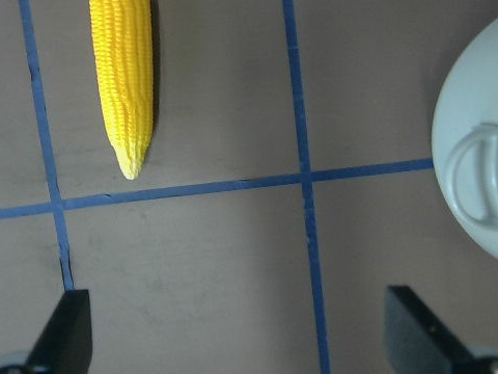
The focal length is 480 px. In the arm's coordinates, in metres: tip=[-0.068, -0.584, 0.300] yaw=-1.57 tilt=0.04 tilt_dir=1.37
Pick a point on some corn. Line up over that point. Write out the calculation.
Corn: at (120, 12)
Where the gripper would land: (222, 157)
Error right in the image ≈ -0.084 m
Error up in the image ≈ 0.128 m
Image right, in the arm's axes = (cos(yaw), sin(yaw)) = (cos(-1.57), sin(-1.57)) = (0.001, -1.000)
Image up, in the arm's axes = (-sin(yaw), cos(yaw)) = (1.000, 0.001)
Move = error right × image right + error up × image up = -0.084 × (0.001, -1.000) + 0.128 × (1.000, 0.001) = (0.128, 0.084) m
Target = tip + move = (-0.068, -0.584) + (0.128, 0.084) = (0.060, -0.500) m
Distance to move = √(0.128² + 0.084²) = 0.153 m
Lined up to begin with (within 0.02 m)? 0.153 ≥ 0.02, so no
